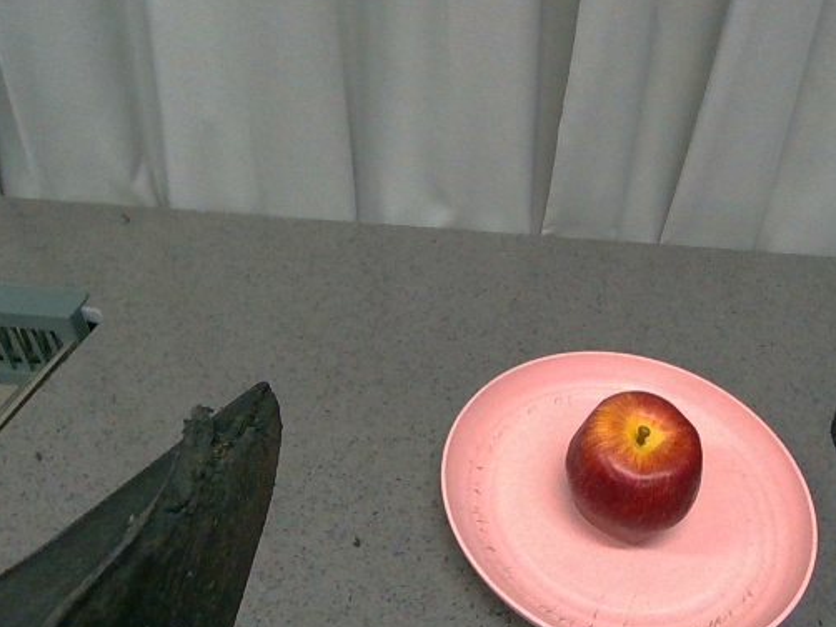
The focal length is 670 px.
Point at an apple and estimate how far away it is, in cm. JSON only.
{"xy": [636, 466], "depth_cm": 36.7}
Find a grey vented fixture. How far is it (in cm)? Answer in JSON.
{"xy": [15, 334], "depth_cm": 58.4}
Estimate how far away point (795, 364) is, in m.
0.561
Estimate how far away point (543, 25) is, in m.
0.620
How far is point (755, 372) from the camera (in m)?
0.549
